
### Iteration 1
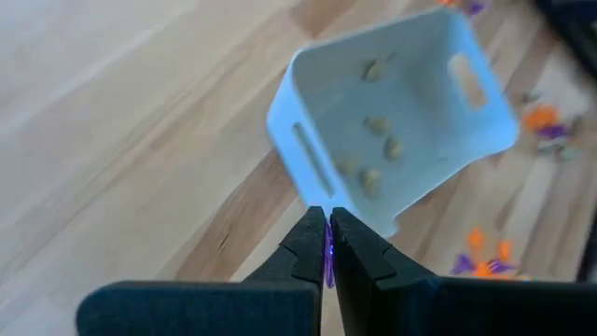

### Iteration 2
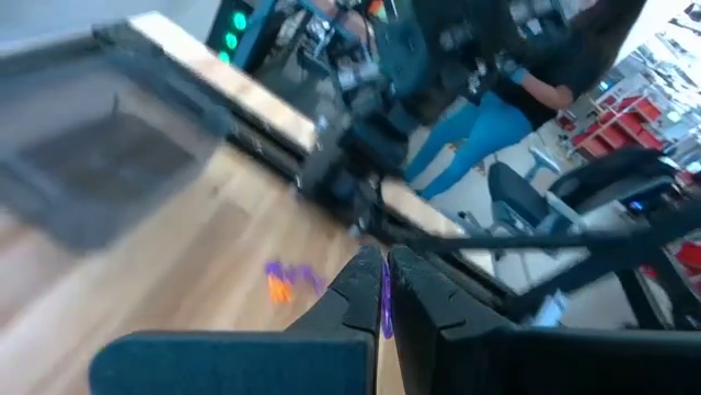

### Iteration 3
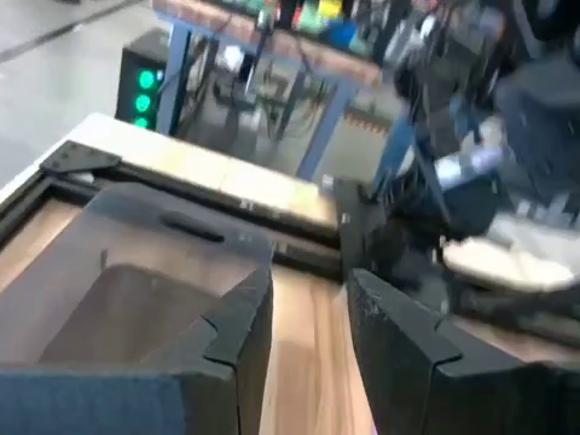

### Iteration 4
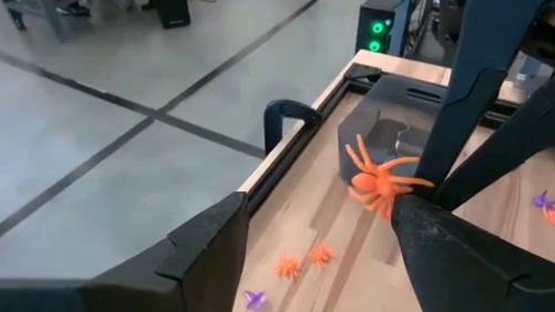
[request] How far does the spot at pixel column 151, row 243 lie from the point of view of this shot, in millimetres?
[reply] The range from the camera to the spot at pixel column 151, row 243 is 1483 mm.
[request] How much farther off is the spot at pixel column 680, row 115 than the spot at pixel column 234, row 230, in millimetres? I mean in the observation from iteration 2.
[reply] The depth offset of the spot at pixel column 680, row 115 relative to the spot at pixel column 234, row 230 is 3485 mm.
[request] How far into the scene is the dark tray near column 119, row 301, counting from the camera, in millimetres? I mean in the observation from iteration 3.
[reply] The distance from the camera to the dark tray near column 119, row 301 comes out to 315 mm.
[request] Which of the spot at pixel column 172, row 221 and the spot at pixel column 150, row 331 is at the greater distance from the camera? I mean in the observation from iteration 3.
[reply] Of the spot at pixel column 172, row 221 and the spot at pixel column 150, row 331, the one sitting further away is the spot at pixel column 172, row 221.
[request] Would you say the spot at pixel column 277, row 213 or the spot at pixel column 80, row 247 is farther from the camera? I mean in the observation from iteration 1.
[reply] Between the spot at pixel column 277, row 213 and the spot at pixel column 80, row 247, the greater distance from the camera belongs to the spot at pixel column 277, row 213.
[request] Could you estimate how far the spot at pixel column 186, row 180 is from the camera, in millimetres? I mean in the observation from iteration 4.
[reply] The estimated depth of the spot at pixel column 186, row 180 from the camera is 1747 mm.
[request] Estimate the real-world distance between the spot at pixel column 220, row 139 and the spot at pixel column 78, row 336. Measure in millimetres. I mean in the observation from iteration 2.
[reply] The Euclidean distance from the spot at pixel column 220, row 139 to the spot at pixel column 78, row 336 measures 294 mm.
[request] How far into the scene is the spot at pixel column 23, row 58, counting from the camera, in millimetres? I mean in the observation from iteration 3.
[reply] Along the camera's viewing axis, the spot at pixel column 23, row 58 is 2370 mm out.
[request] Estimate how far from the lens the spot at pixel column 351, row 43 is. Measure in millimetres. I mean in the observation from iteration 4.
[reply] The distance between the lens and the spot at pixel column 351, row 43 is 2818 mm.
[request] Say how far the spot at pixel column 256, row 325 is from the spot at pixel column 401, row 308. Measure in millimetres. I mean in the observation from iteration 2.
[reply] The vector from the spot at pixel column 256, row 325 to the spot at pixel column 401, row 308 has a length of 308 mm.
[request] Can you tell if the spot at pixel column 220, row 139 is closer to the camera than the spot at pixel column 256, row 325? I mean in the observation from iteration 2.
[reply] No
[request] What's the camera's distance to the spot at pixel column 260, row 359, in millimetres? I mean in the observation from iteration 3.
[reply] The z-distance from the camera to the spot at pixel column 260, row 359 is 77 mm.
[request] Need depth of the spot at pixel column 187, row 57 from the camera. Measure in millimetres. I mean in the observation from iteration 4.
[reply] The spot at pixel column 187, row 57 is at a depth of 2727 mm.
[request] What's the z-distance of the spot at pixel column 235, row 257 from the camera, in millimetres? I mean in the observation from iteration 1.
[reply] The spot at pixel column 235, row 257 lies at roughly 237 mm from the camera.
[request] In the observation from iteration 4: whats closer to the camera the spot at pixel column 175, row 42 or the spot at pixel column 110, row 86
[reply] The spot at pixel column 175, row 42 and the spot at pixel column 110, row 86 differ in depth, and the closer of them is the spot at pixel column 110, row 86.
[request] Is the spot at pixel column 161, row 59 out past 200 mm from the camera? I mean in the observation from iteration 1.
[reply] Yes
